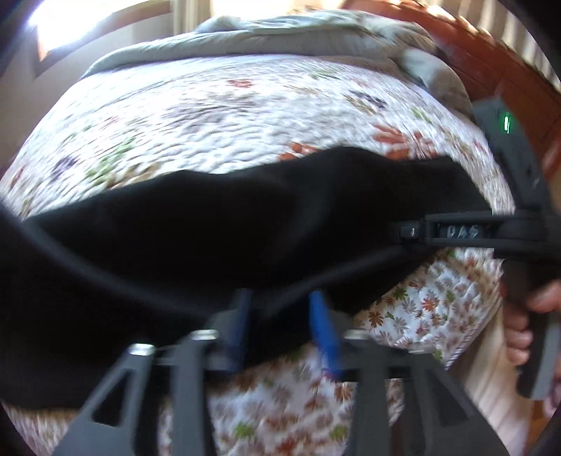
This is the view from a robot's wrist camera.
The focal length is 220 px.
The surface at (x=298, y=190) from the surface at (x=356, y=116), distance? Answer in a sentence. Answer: The surface at (x=298, y=190) and the surface at (x=356, y=116) are 23.8 centimetres apart.
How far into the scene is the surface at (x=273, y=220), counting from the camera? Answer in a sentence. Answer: The range from the camera to the surface at (x=273, y=220) is 15.5 centimetres.
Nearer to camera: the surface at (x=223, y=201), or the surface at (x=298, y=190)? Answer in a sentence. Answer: Of the surface at (x=298, y=190) and the surface at (x=223, y=201), the one nearer the lens is the surface at (x=223, y=201).
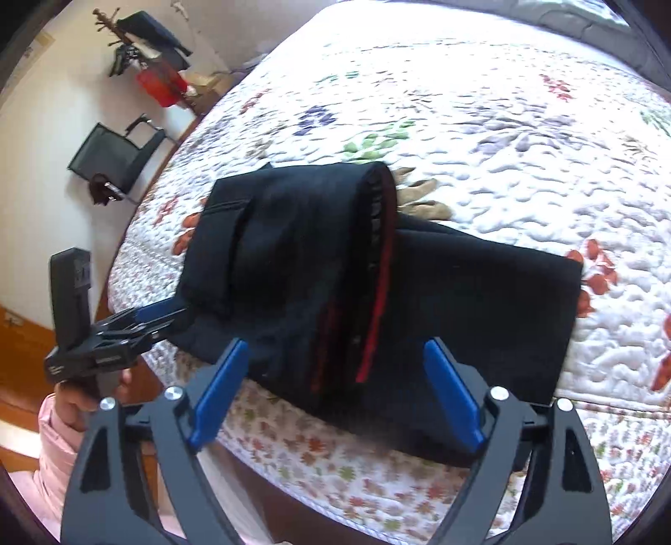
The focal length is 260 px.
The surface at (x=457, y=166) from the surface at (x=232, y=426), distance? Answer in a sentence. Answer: The surface at (x=457, y=166) and the surface at (x=232, y=426) are 33.2 centimetres apart.
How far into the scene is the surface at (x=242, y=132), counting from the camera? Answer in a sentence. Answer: The range from the camera to the surface at (x=242, y=132) is 41.7 centimetres.
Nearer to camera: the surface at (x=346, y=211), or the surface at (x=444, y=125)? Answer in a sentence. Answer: Of the surface at (x=444, y=125) and the surface at (x=346, y=211), the one nearer the lens is the surface at (x=346, y=211).
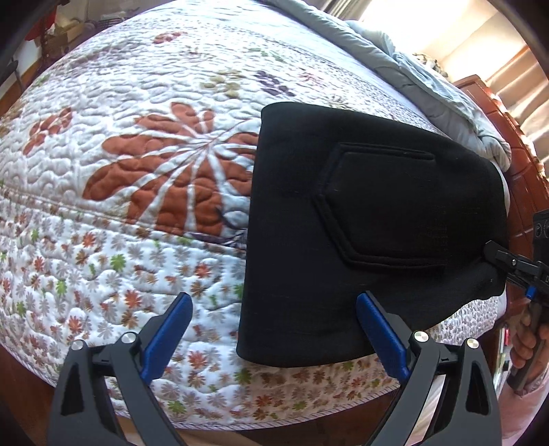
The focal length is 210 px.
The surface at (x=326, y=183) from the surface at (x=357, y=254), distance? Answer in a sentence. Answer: The surface at (x=326, y=183) and the surface at (x=357, y=254) are 5.1 centimetres apart.
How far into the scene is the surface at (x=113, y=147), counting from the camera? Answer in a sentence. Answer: The range from the camera to the surface at (x=113, y=147) is 14.2 centimetres.
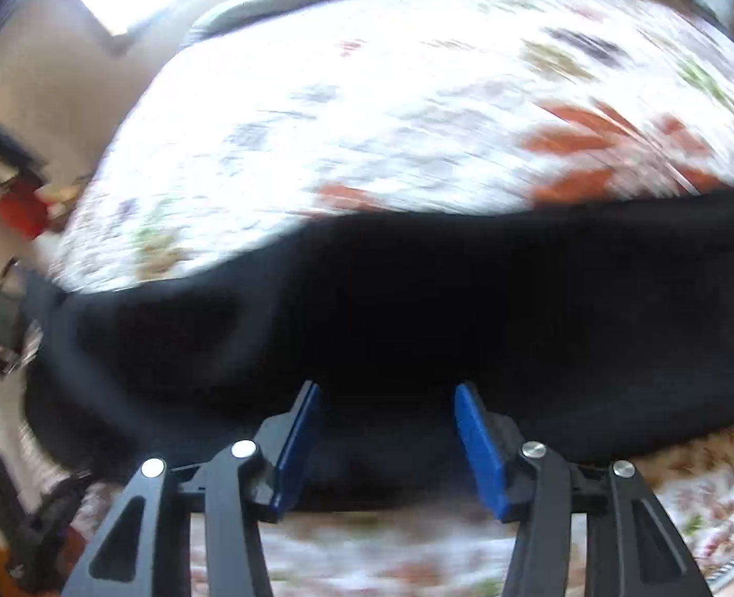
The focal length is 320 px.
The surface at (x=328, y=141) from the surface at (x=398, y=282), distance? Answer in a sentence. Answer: The surface at (x=328, y=141) and the surface at (x=398, y=282) are 15.3 centimetres apart.
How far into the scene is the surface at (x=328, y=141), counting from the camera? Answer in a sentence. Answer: The range from the camera to the surface at (x=328, y=141) is 23.1 centimetres.
